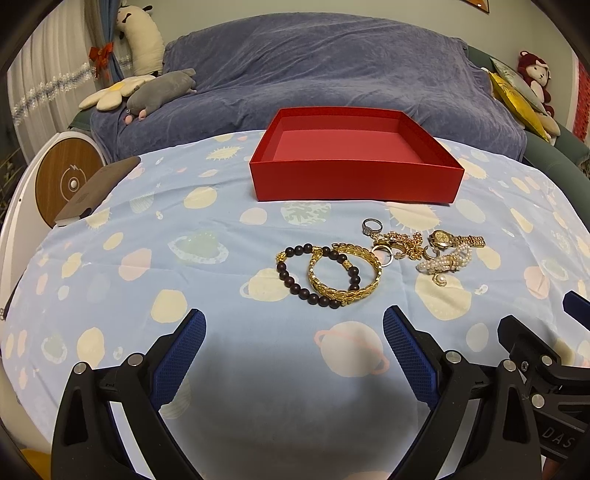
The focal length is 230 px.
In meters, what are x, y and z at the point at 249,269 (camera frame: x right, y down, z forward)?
(-0.040, 0.018, 0.191)

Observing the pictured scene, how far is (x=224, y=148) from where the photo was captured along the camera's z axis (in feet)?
1.207

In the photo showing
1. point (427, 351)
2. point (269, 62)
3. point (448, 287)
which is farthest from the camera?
point (269, 62)

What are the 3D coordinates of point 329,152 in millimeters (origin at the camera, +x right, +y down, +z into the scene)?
(51, -149, 331)

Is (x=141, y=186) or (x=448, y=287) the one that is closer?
(x=448, y=287)

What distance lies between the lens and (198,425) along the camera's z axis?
4.14 inches

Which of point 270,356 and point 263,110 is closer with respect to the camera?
point 270,356

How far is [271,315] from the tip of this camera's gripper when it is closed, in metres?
0.038

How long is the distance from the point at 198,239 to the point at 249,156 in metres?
0.185

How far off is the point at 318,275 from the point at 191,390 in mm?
132

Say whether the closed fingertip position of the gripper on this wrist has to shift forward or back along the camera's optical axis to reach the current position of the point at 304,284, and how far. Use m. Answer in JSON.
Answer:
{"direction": "forward", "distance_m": 0.048}

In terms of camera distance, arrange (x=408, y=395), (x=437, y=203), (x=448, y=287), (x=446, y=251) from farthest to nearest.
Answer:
(x=437, y=203) > (x=446, y=251) > (x=448, y=287) > (x=408, y=395)

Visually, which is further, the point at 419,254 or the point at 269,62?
the point at 269,62

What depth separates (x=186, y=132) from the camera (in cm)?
78.5

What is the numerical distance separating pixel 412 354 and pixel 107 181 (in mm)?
547

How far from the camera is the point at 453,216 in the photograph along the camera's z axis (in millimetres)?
222

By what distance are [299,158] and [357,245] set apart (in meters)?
0.185

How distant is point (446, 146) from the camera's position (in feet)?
1.207

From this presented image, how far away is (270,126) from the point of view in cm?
30.9

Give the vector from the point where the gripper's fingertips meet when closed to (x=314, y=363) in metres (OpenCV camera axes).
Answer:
(0.012, 0.040, 0.005)

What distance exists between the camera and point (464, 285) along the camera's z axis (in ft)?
0.530

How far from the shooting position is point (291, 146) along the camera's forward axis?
0.355 m

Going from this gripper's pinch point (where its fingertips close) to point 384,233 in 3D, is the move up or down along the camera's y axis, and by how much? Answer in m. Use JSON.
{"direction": "up", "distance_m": 0.049}

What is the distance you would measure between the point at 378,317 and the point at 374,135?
355mm

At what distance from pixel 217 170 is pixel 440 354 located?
1.122 feet

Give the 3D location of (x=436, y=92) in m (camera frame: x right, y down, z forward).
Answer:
(0.680, -0.755, 0.761)

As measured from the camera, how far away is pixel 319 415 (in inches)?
4.38
